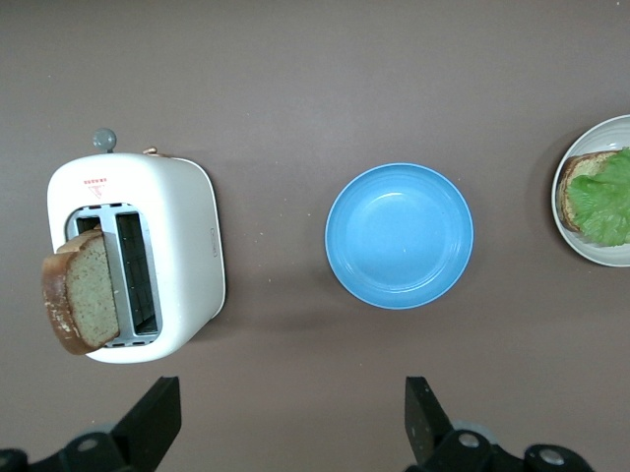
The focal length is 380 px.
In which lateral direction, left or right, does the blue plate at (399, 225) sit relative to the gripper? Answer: right
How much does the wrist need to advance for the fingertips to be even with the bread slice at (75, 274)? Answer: about 17.3 cm
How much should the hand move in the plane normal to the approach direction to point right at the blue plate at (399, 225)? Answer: 12.2 cm right, then 5.0 cm up
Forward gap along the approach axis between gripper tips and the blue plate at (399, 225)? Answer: about 37.2 cm
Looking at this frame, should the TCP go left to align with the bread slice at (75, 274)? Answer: yes
